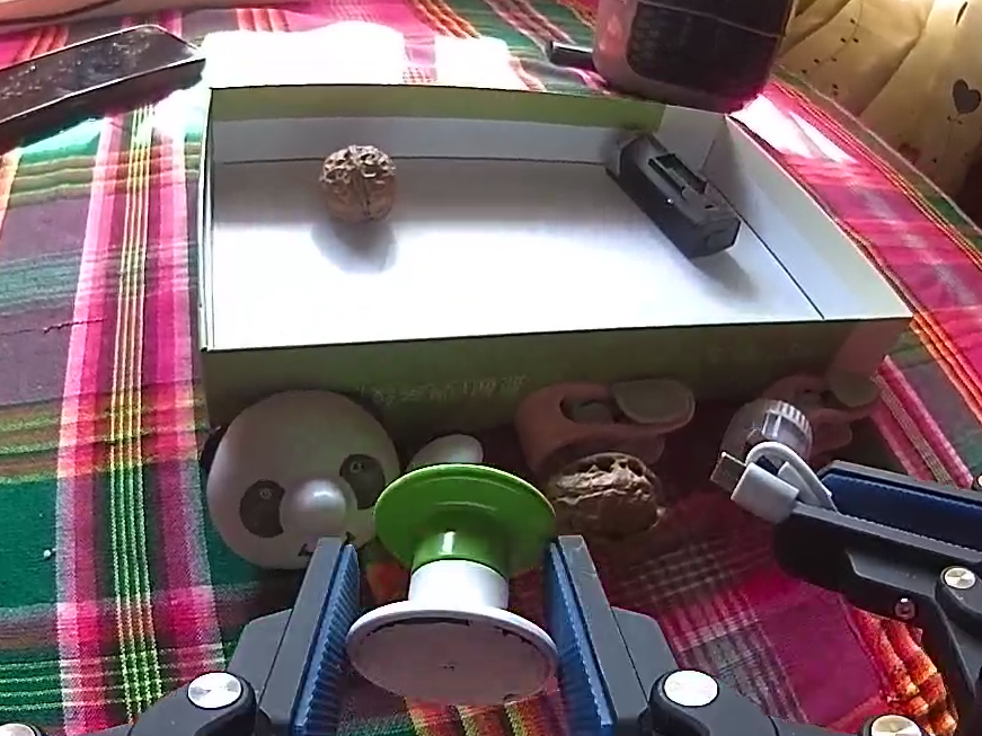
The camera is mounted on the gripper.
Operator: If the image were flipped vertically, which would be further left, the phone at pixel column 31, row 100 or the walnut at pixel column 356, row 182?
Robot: the phone
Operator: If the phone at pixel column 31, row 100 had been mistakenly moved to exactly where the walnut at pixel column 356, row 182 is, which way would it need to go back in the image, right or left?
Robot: left
